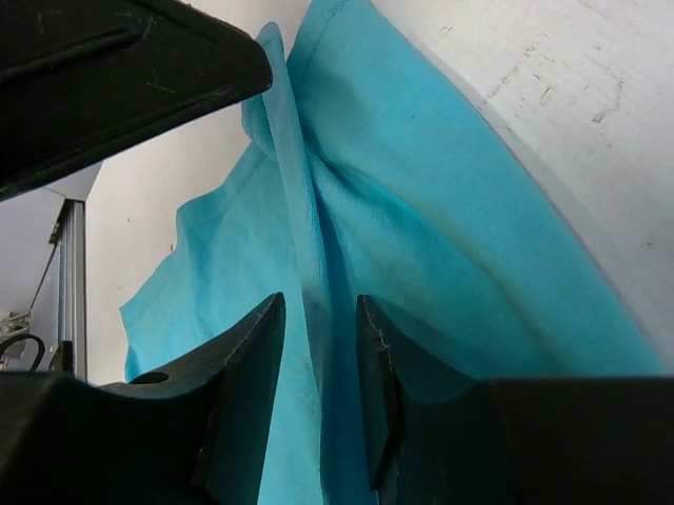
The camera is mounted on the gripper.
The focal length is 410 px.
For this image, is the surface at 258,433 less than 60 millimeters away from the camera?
no
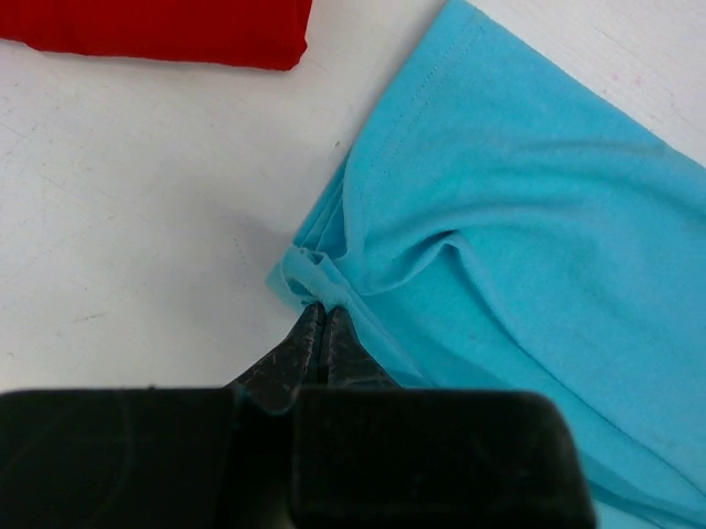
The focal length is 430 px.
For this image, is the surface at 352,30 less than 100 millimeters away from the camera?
no
